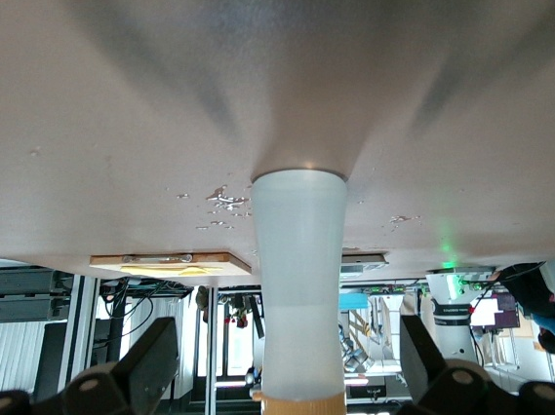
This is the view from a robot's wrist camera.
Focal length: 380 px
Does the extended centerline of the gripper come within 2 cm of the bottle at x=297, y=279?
Yes

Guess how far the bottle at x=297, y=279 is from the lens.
23.5 cm

